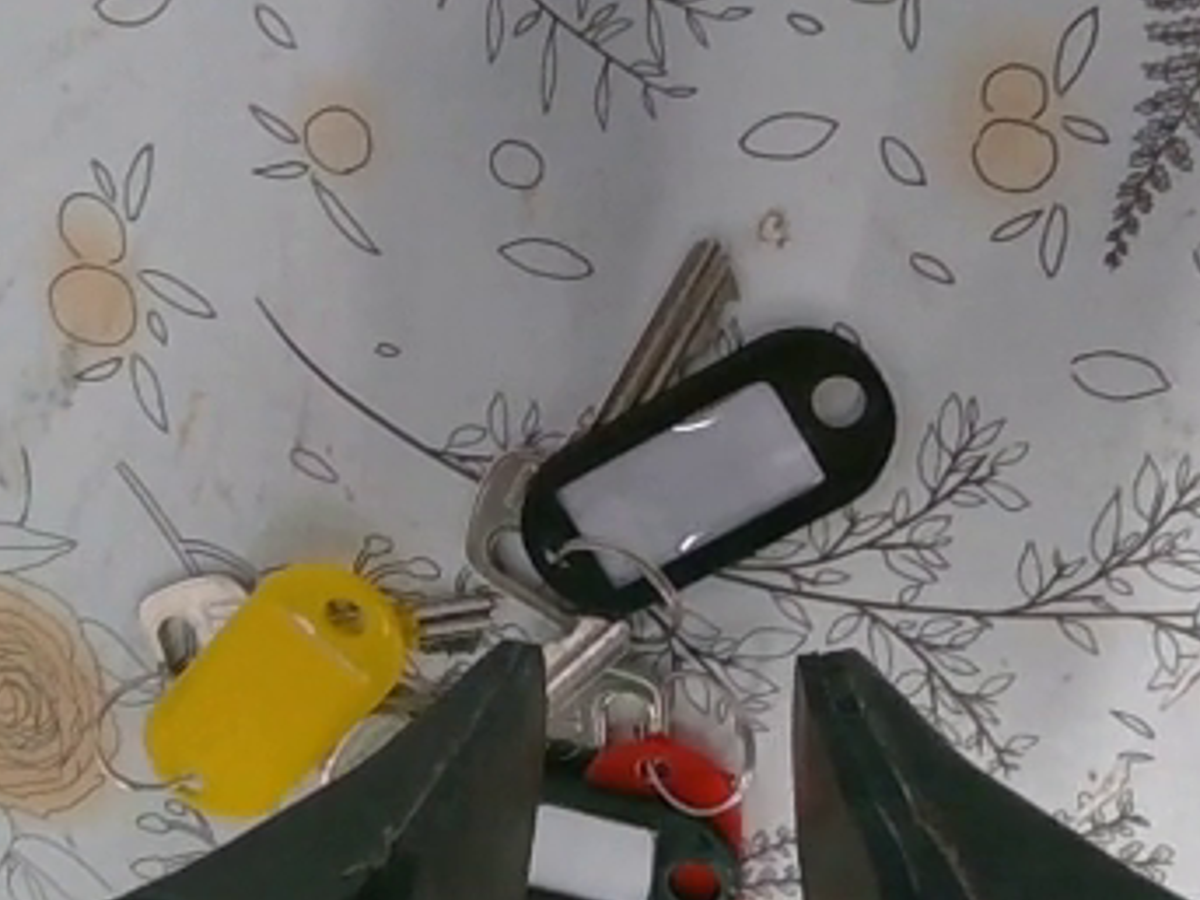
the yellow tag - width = 2 centimetres.
